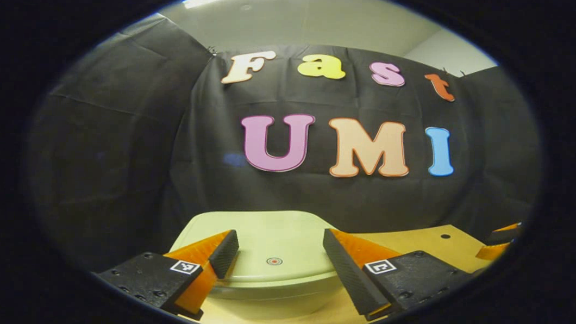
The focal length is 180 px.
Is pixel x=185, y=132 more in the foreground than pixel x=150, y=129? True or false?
False

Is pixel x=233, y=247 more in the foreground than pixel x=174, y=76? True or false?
True

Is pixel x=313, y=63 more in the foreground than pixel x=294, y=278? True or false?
False

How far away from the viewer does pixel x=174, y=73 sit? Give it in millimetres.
611

